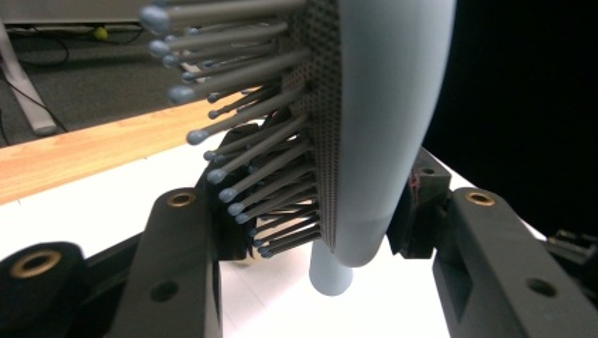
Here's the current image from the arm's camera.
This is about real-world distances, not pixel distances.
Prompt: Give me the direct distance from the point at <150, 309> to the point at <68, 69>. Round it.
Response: The distance is about 1.79 metres.

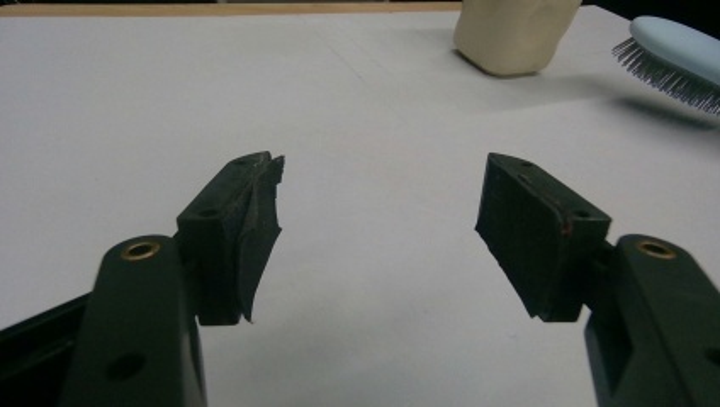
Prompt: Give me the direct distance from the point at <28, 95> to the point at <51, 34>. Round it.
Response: The distance is about 0.10 metres.

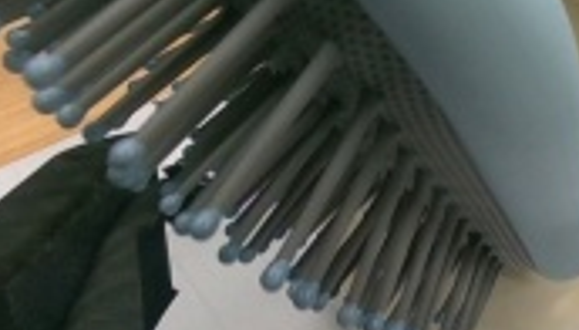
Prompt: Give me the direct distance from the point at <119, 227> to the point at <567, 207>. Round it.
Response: The distance is about 0.05 metres.

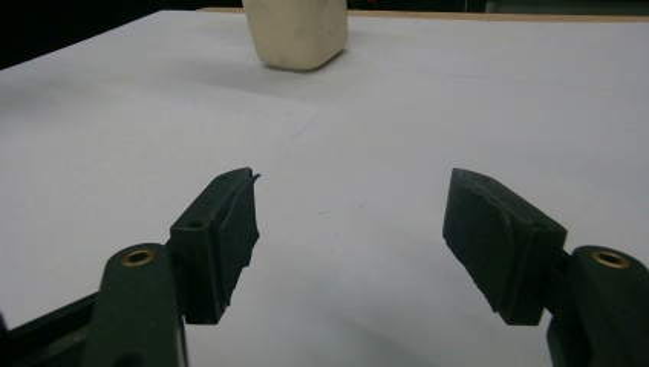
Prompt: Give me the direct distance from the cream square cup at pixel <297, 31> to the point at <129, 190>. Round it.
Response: The distance is about 0.19 metres.

